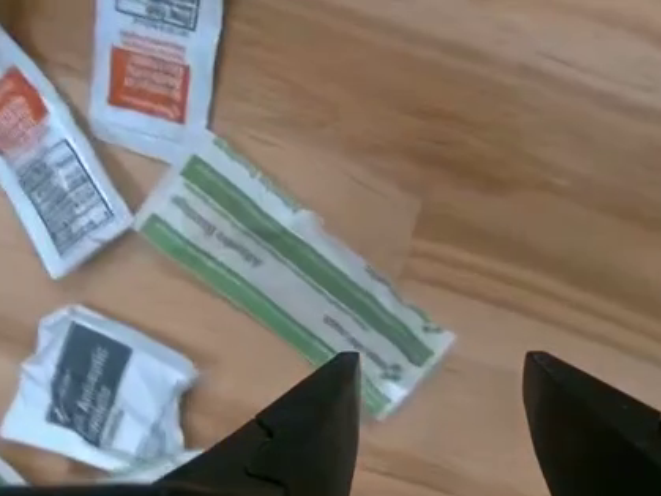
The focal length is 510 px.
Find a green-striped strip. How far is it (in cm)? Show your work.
Location: (287, 270)
Opposite edges: (169, 176), (420, 379)
Size in pixels = sqrt((420 - 169)**2 + (379 - 176)**2) = 323 px
True size ~ 8.9 cm
Distance = focal length * true size / size in pixels = 510 * 8.9 / 323 = 14.1 cm
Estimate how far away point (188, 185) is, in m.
0.138
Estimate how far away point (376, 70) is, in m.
0.128
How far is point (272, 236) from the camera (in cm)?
13.9
